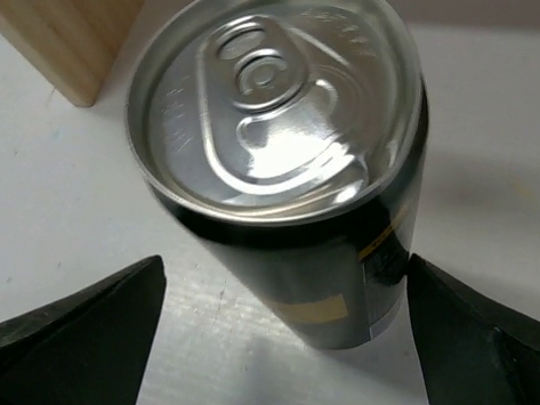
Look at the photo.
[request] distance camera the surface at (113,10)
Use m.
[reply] about 0.294 m
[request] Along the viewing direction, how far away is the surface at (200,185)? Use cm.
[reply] about 7.5 cm
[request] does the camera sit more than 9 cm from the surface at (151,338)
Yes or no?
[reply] yes
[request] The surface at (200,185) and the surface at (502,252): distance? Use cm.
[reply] about 16.9 cm
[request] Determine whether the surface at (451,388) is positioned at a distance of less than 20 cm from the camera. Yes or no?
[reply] yes
